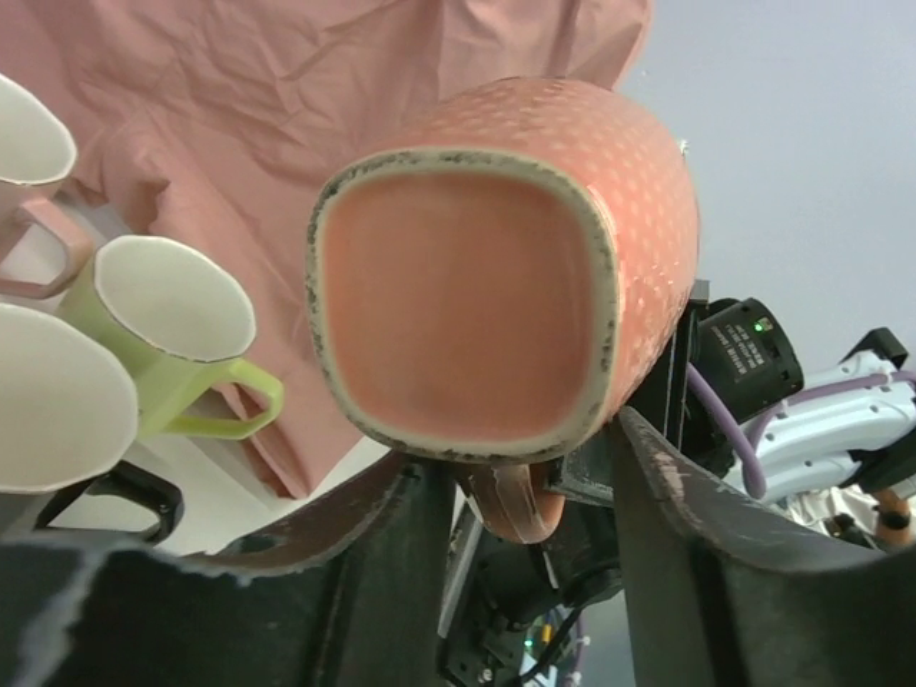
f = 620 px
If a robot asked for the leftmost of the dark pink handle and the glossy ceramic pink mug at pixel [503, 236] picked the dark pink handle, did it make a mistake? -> No.
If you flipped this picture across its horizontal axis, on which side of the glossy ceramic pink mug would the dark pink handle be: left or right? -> Left.
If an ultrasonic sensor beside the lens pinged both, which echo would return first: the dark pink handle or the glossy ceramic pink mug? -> The glossy ceramic pink mug.
